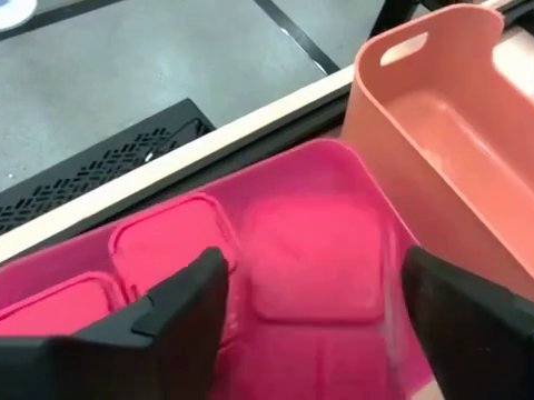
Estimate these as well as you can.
Would the gripper have to move left or right to meet the orange tray seen at (513,205)?
(A) left (B) right

B

By how much should the gripper move forward to bring its tips level with the orange tray seen at (513,205)?
(A) 0.166 m (B) 0.516 m (C) 0.354 m (D) 0.242 m

A

